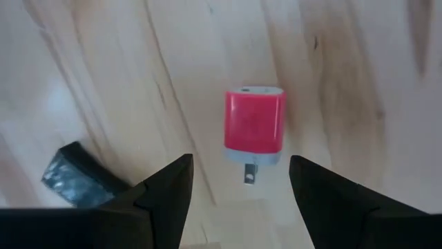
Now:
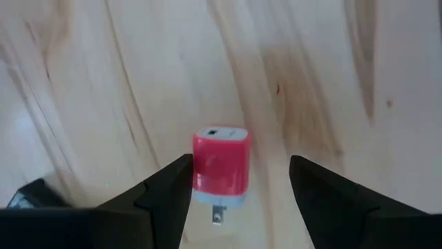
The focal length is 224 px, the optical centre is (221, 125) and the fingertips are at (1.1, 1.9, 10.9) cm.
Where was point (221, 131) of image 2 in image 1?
[255, 89]
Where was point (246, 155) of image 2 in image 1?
[281, 112]
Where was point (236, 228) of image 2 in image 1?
[268, 191]
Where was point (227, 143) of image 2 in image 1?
[262, 97]
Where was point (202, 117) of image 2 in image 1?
[233, 76]
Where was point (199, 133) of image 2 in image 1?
[232, 90]
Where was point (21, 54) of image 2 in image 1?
[53, 17]
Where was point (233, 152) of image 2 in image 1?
[267, 108]
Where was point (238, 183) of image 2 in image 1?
[272, 141]
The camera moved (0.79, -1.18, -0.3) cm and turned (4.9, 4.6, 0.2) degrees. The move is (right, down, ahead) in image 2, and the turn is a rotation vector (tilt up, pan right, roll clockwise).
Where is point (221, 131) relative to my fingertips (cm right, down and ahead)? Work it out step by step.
In image 1: (255, 89)
Lens distortion: small
With the camera's turn undone = (255, 89) rotated by (-4.9, -4.6, -0.2) degrees = (236, 109)
Shift in y = 109 - 131 = -22 px
Pixels from centre = 109 - 125 = -16 px
Depth = (focal length * move down - pixels from centre * move ahead) / shift = (224 * (-1.18) - (-16) * (-0.3)) / (-22) = (-264.32 - 4.8) / (-22) = -269.12 / (-22) = 12.2 cm
Right of the camera = (x - centre x) * depth / focal length = (221 - 221) * 12.2 / 224 = 0.0 cm
Down from the camera = (y - centre y) * depth / focal length = (131 - 125) * 12.2 / 224 = 0.3 cm
From the fingertips = (right, down, depth) - fingertips = (0.0, 0.3, 12.2) - (1.1, 1.9, 10.9) = (-1.1, -1.6, 1.3) cm
Would closing now pinch that exact spot? no
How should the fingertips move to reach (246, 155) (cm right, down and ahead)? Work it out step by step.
In image 1: (281, 112)
Lens distortion: small
With the camera's turn undone = (281, 112) rotated by (-4.9, -4.6, -0.2) degrees = (262, 131)
Shift in y = 131 - 155 = -24 px
Pixels from centre = 131 - 125 = 6 px
Depth = (focal length * move down - pixels from centre * move ahead) / shift = (224 * (-1.18) - 6 * (-0.3)) / (-24) = (-264.32 - (-1.8)) / (-24) = -262.52 / (-24) = 10.9 cm
Right of the camera = (x - centre x) * depth / focal length = (246 - 221) * 10.9 / 224 = 1.2 cm
Down from the camera = (y - centre y) * depth / focal length = (155 - 125) * 10.9 / 224 = 1.5 cm
From the fingertips = (right, down, depth) - fingertips = (1.2, 1.5, 10.9) - (1.1, 1.9, 10.9) = (0.1, -0.4, 0.0) cm
Would closing now pinch that exact spot? yes
